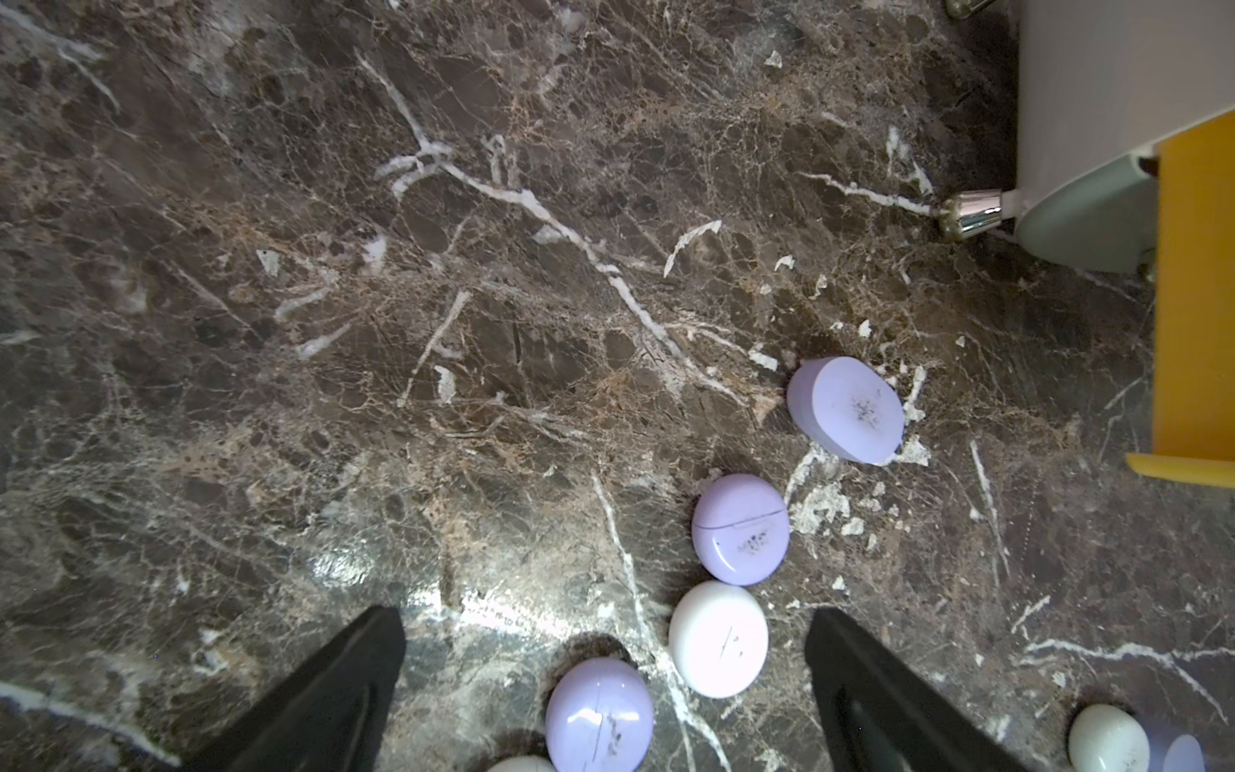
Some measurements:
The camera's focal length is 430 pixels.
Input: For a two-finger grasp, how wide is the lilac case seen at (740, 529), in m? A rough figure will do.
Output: approx. 0.05 m
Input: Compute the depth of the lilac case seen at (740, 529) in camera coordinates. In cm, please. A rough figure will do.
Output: approx. 20 cm
